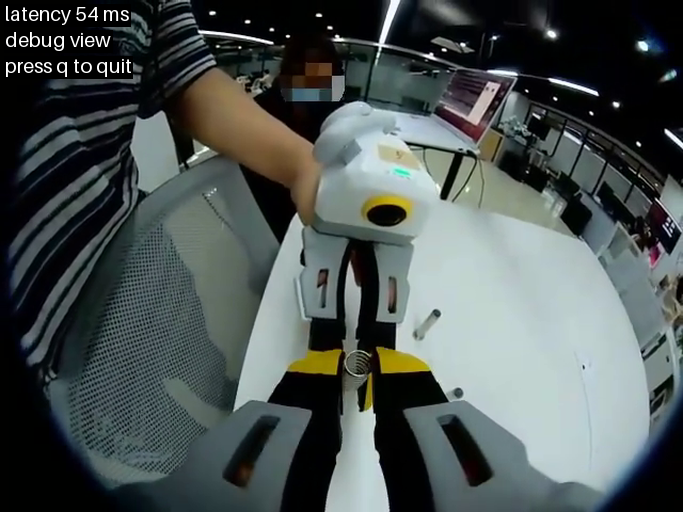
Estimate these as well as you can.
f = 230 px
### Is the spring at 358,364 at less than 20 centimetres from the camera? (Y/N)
Y

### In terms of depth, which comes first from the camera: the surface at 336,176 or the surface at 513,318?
surface at 336,176

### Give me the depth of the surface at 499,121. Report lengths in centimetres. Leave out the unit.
355.2

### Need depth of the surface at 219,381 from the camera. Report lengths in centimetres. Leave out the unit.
20.0

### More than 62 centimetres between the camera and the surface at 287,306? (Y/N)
N

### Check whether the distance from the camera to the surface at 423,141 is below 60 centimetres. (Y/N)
Y

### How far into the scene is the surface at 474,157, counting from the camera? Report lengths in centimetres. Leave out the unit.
47.7

